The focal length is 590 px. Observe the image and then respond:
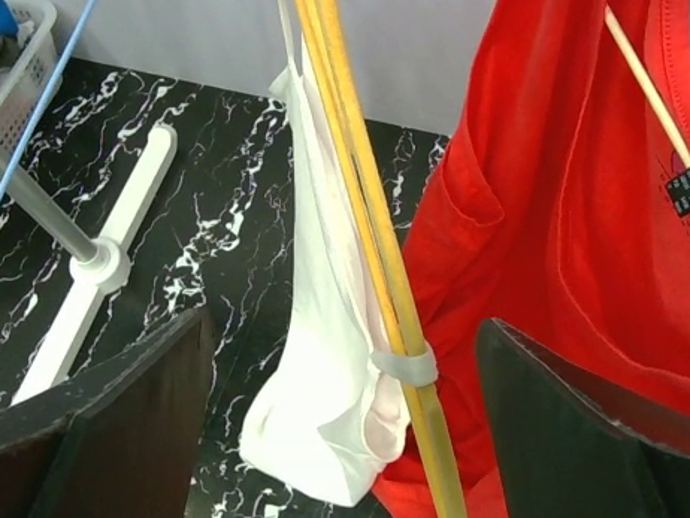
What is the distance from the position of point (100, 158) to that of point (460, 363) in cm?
50.7

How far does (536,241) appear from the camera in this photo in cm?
40.8

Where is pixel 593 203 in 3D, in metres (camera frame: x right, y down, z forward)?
(0.139, -0.031, 0.326)

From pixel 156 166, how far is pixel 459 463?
0.469 meters

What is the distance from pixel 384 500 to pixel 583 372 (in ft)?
1.231

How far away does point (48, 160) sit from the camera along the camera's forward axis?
0.724 meters

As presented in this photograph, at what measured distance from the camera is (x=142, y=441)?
100 mm

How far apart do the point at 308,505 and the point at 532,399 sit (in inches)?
18.29

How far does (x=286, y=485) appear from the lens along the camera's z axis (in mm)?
529

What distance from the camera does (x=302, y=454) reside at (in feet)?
1.706

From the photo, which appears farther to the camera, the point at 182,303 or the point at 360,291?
the point at 182,303

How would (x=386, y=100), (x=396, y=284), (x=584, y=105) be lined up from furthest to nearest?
1. (x=386, y=100)
2. (x=584, y=105)
3. (x=396, y=284)

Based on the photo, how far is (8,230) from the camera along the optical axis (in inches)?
26.84

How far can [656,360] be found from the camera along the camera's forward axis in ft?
0.907

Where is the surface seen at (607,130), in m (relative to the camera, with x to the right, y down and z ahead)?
(0.134, -0.066, 0.297)

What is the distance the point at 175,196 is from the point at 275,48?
0.672ft

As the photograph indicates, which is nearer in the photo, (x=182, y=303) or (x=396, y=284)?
(x=396, y=284)

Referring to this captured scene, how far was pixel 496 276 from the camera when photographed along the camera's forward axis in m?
0.471

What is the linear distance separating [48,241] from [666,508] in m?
0.718

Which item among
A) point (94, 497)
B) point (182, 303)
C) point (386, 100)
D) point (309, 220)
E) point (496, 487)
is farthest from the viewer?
point (386, 100)

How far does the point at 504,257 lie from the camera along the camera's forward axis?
17.50 inches

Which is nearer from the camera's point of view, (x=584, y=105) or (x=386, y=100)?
(x=584, y=105)

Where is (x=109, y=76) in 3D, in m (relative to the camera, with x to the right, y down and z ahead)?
(-0.316, -0.245, 0.780)
